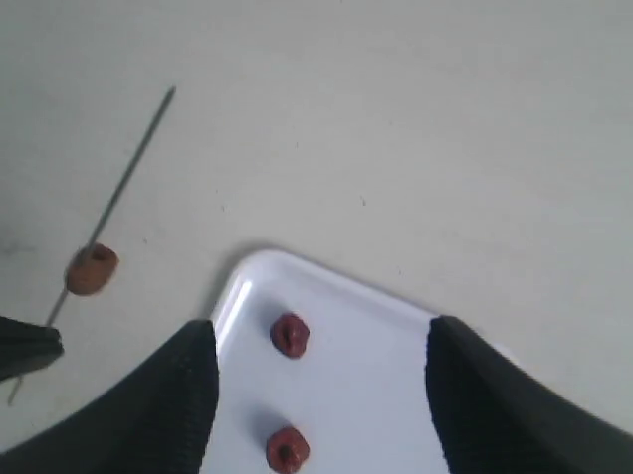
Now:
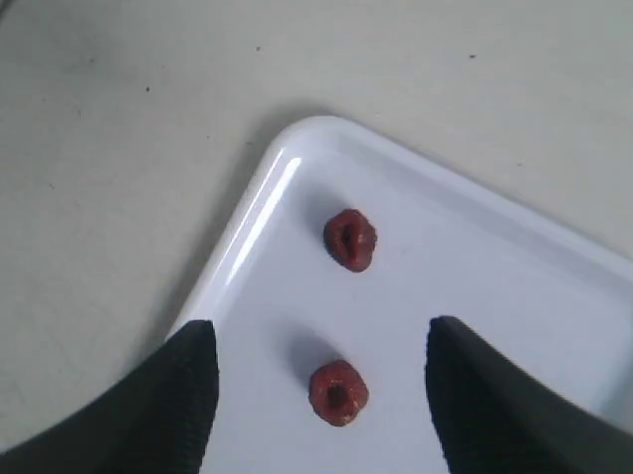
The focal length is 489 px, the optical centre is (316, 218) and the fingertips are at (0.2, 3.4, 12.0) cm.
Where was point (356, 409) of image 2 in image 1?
[299, 463]
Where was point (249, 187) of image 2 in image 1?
[218, 303]
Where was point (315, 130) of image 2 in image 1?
[263, 260]
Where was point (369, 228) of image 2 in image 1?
[301, 325]
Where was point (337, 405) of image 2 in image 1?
[285, 460]
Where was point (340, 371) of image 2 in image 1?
[288, 434]
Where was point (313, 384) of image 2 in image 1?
[268, 446]
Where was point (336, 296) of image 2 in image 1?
[283, 379]
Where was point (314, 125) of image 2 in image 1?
[262, 257]
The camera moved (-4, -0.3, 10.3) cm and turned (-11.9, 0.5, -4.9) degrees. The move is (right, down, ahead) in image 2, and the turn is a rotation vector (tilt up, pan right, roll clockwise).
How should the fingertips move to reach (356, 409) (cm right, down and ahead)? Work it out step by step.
Match in image 1: (299, 463)
Lens distortion: small
With the camera's turn undone = (299, 463) rotated by (11.9, -0.5, 4.9) degrees = (281, 344)
Shift in x = 281 − 356 = -75 px
Pixels from centre = 281 − 316 = -35 px
Depth = (focal length × move right − pixels from centre × move ahead) / shift = (489 × (-4) − (-35) × 10.3) / (-75) = (-1956 − (-360.5)) / (-75) = -1595.5 / (-75) = 21.3 cm
Right of the camera = (x − centre x) × depth / focal length = (356 − 316) × 21.3 / 489 = 1.7 cm
Down from the camera = (y − centre y) × depth / focal length = (409 − 218) × 21.3 / 489 = 8.3 cm
From the fingertips = (right, down, depth) − fingertips = (1.7, 8.3, 21.3) − (0.2, 3.4, 12.0) = (1.5, 4.9, 9.3) cm
Between the fingers? no
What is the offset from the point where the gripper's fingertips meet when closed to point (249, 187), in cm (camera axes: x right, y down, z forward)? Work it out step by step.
Match in image 1: (218, 303)
Lens distortion: small
With the camera's turn undone = (218, 303) rotated by (11.9, -0.5, 4.9) degrees = (212, 192)
Shift in x = 212 − 249 = -37 px
Pixels from centre = 212 − 316 = -104 px
Depth = (focal length × move right − pixels from centre × move ahead) / shift = (489 × (-4) − (-104) × 10.3) / (-37) = (-1956 − (-1071.2)) / (-37) = -884.8 / (-37) = 23.9 cm
Right of the camera = (x − centre x) × depth / focal length = (249 − 316) × 23.9 / 489 = -3.3 cm
Down from the camera = (y − centre y) × depth / focal length = (187 − 218) × 23.9 / 489 = -1.5 cm
From the fingertips = (right, down, depth) − fingertips = (-3.3, -1.5, 23.9) − (0.2, 3.4, 12.0) = (-3.5, -4.9, 11.9) cm
Between the fingers? no
